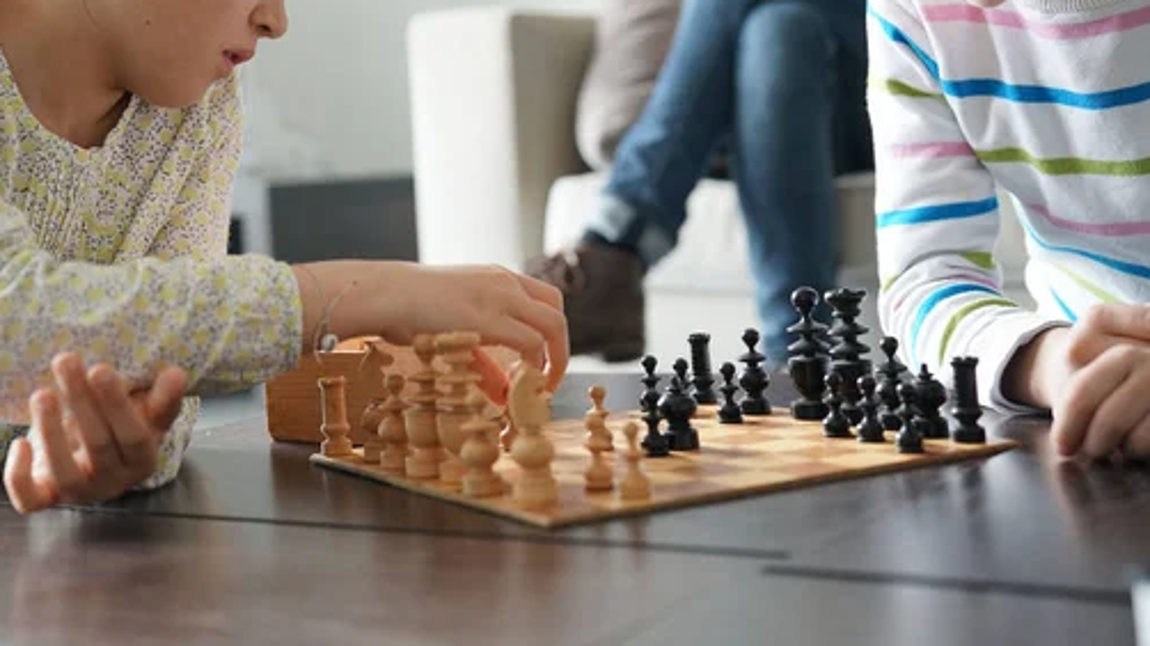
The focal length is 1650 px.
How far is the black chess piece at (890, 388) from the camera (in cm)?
111.0
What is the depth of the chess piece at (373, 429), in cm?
111.6
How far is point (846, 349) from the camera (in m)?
1.220
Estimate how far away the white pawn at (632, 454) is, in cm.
92.9
